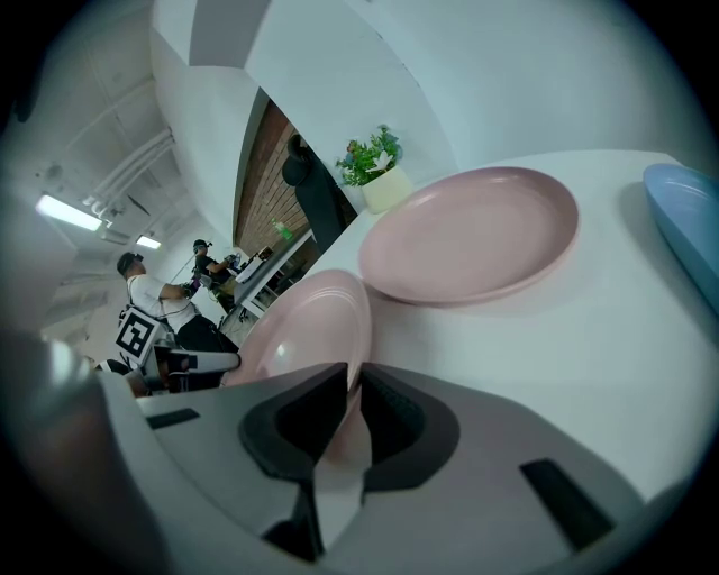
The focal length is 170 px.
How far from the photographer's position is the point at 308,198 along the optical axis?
0.80 metres

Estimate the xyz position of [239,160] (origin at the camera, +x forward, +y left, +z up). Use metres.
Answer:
(0.849, 0.799, 0.830)

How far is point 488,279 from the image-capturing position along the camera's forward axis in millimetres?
122

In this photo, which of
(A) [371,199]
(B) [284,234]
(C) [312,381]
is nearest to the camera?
(C) [312,381]

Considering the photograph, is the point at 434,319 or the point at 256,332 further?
the point at 256,332

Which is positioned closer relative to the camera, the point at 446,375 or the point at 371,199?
the point at 446,375

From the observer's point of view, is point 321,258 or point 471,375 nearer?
point 471,375

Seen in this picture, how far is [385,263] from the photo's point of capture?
0.698 feet

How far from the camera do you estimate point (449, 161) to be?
31.8 centimetres

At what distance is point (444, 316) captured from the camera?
0.426 ft

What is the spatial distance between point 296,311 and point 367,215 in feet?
1.10

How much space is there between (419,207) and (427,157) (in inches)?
8.14

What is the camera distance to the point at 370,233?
0.25 m

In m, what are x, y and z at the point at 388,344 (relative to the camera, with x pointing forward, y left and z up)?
(0.144, -0.025, -0.053)

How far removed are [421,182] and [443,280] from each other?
365 millimetres

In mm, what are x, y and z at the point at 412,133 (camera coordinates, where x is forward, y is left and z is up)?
(309, -124, 351)

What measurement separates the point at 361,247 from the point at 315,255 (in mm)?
1344

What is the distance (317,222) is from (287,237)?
2.000ft

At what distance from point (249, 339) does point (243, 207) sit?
2.29 metres

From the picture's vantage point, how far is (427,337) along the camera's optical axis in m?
0.13

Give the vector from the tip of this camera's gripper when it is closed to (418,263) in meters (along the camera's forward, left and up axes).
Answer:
(0.083, -0.075, 0.077)

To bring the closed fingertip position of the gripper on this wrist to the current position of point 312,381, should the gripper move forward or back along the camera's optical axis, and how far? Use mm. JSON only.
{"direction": "back", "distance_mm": 27}

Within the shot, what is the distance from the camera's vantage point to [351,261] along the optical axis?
0.30 metres

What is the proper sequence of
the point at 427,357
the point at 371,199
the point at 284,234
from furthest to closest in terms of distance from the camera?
the point at 284,234 → the point at 371,199 → the point at 427,357

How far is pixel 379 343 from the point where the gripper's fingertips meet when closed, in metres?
0.05

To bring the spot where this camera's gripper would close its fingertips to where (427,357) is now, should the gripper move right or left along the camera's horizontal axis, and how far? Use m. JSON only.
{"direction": "right", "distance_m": 0.057}

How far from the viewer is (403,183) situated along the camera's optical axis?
0.35 meters
